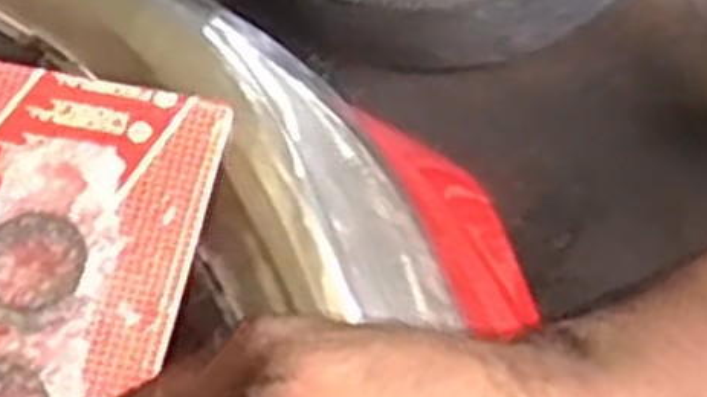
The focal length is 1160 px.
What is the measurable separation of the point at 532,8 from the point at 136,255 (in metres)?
1.268

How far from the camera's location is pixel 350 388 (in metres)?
0.227

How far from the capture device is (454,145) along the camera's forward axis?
1891 mm

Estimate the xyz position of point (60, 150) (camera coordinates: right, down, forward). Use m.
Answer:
(-0.161, -0.027, 0.672)

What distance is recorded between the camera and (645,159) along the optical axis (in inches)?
72.13

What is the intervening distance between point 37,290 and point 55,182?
63mm

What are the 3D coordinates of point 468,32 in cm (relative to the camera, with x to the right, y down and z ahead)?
(17.6, -25.5, 177.4)

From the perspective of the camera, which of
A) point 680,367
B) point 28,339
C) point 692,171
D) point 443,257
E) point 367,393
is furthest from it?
point 692,171

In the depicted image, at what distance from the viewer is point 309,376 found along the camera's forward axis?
0.225 meters

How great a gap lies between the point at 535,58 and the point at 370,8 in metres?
0.279

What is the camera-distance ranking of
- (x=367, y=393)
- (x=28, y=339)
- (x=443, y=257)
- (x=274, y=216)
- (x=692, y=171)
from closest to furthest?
(x=367, y=393), (x=28, y=339), (x=274, y=216), (x=443, y=257), (x=692, y=171)

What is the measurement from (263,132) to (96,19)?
11.8 cm

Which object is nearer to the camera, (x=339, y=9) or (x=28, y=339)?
(x=28, y=339)

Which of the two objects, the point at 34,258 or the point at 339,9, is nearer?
the point at 34,258

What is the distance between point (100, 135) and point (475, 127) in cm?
124.4

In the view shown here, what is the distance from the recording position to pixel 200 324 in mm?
648

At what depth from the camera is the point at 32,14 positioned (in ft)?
2.347

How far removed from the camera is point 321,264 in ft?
2.287

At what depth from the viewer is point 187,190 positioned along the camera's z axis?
66.1cm

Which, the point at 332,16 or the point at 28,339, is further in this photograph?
the point at 332,16

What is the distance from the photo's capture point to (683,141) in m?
1.831

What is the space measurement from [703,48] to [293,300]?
4.487ft

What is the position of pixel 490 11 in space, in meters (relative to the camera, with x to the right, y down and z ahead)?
(0.207, -0.283, 1.737)
